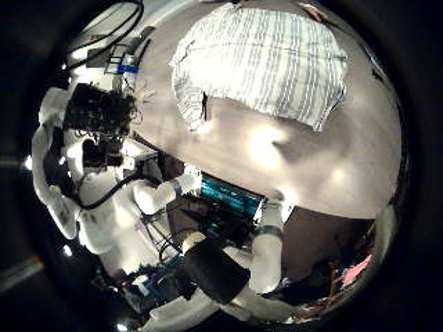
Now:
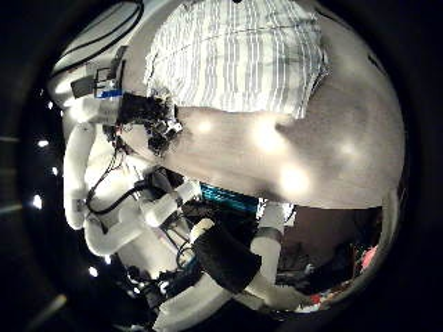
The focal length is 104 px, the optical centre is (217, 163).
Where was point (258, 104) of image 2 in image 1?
[288, 112]
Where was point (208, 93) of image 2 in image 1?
[243, 91]
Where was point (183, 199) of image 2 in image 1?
[182, 190]
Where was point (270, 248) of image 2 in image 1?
[273, 246]
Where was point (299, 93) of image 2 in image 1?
[320, 112]
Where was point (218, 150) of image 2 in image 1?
[236, 144]
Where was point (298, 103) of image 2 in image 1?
[318, 119]
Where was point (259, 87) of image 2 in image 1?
[291, 99]
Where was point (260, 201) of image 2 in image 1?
[261, 202]
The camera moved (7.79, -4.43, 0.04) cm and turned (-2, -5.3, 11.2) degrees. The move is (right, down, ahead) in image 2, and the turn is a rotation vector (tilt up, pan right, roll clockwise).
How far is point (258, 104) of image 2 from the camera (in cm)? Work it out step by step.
In image 1: (288, 112)
Lens distortion: too large to triangulate
Estimated depth: about 19.7 cm
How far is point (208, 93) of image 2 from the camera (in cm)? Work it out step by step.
In image 1: (243, 91)
Lens distortion: too large to triangulate
Estimated depth: about 25.0 cm
